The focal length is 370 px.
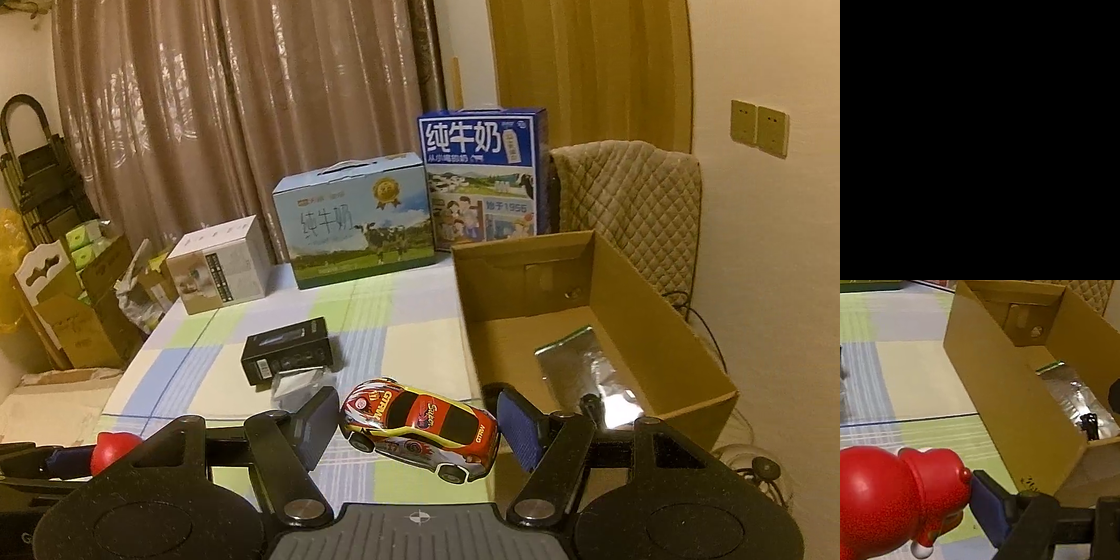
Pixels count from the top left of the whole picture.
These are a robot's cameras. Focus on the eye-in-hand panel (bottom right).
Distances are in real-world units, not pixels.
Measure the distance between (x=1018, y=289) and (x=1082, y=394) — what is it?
201mm

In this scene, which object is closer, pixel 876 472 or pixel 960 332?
pixel 876 472

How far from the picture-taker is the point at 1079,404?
525 mm

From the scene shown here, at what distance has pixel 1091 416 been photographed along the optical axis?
1.599 ft

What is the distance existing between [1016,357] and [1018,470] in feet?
0.433

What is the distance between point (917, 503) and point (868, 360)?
45.4 cm

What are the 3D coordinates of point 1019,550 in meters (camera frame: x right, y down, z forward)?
(0.010, 0.028, 0.079)

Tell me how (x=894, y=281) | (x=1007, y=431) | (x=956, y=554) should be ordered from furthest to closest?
(x=894, y=281), (x=1007, y=431), (x=956, y=554)

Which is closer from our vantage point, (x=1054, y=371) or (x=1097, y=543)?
(x=1097, y=543)

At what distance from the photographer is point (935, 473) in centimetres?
13.4

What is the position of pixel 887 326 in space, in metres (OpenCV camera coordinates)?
(-0.158, -0.163, 0.621)

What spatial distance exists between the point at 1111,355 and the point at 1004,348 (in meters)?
0.220

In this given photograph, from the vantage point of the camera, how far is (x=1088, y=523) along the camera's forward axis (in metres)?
0.098

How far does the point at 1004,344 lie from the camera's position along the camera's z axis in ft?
1.442

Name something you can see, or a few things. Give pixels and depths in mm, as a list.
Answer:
- red cat figurine (881,494): 120 mm

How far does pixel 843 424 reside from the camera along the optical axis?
44.1 cm

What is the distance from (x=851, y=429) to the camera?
1.445 feet

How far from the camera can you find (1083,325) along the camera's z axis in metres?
0.609
